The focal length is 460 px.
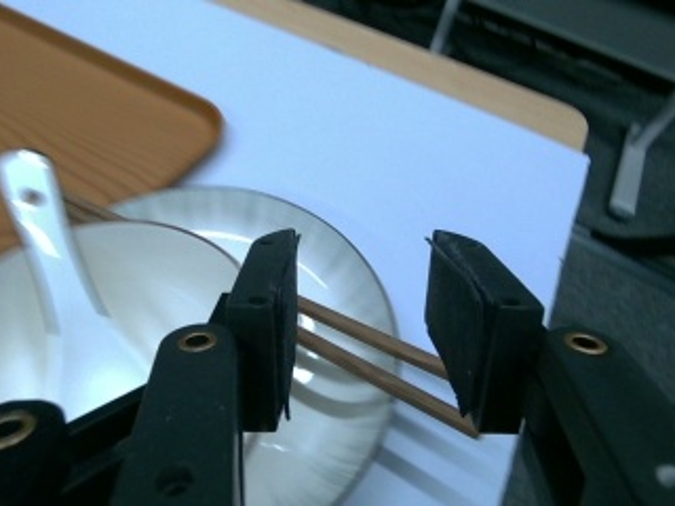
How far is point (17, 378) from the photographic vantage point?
160mm

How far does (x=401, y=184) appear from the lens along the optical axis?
1.038 ft

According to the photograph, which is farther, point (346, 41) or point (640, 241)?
point (640, 241)

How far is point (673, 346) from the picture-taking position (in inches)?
41.09

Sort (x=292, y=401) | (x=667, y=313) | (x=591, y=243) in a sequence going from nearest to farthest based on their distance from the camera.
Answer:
(x=292, y=401)
(x=667, y=313)
(x=591, y=243)

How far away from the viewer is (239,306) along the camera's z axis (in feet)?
0.239

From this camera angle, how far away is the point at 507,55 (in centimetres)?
167.1

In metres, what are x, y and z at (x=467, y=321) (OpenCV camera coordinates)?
(0.023, 0.012, 0.083)

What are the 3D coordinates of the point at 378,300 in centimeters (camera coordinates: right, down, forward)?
(2.0, 2.3, 22.4)

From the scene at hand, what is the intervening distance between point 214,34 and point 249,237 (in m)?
0.236

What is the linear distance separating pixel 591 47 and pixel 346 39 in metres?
1.206

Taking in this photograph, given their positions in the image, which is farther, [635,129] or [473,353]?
[635,129]

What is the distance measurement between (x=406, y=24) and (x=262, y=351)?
70.17 inches

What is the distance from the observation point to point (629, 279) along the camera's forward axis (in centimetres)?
114.3

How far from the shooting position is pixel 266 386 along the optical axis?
0.250 ft

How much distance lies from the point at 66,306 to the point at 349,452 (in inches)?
4.84

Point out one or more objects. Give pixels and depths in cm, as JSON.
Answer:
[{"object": "chopsticks", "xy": [359, 365], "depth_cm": 19.6}, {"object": "spoon", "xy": [45, 230], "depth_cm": 16.3}]

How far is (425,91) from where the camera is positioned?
38.6cm
